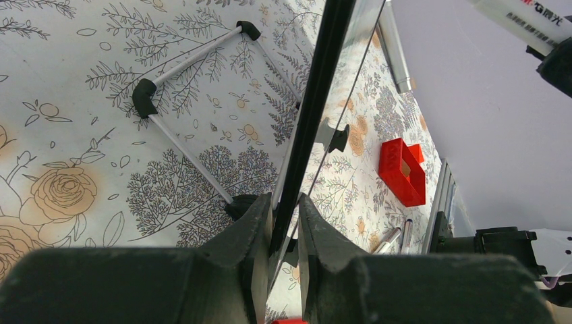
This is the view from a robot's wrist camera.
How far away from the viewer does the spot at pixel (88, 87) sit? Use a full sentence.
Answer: The camera depth at the spot at pixel (88, 87) is 6.6 in.
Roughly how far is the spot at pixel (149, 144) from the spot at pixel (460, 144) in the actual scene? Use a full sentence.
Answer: The segment joining the spot at pixel (149, 144) and the spot at pixel (460, 144) has a length of 29.7 in.
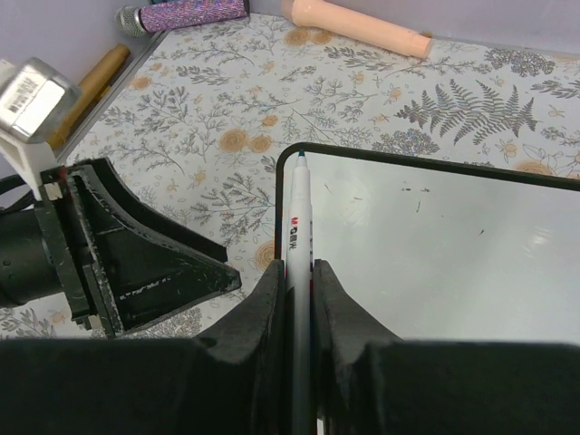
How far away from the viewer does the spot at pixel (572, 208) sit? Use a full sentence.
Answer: The camera depth at the spot at pixel (572, 208) is 8.8 in.
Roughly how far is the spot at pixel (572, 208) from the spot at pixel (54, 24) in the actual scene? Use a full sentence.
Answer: The segment joining the spot at pixel (572, 208) and the spot at pixel (54, 24) has a length of 28.2 in.
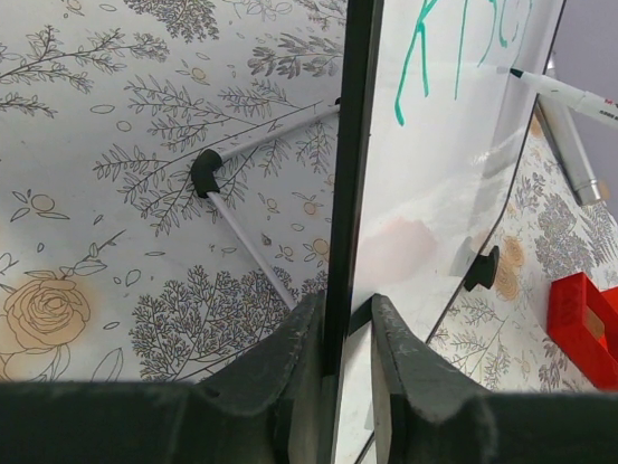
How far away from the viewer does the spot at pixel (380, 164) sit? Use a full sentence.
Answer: The camera depth at the spot at pixel (380, 164) is 4.4 in.
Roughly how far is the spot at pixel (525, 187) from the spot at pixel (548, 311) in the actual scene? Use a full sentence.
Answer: The segment joining the spot at pixel (525, 187) and the spot at pixel (548, 311) has a length of 5.7 in.
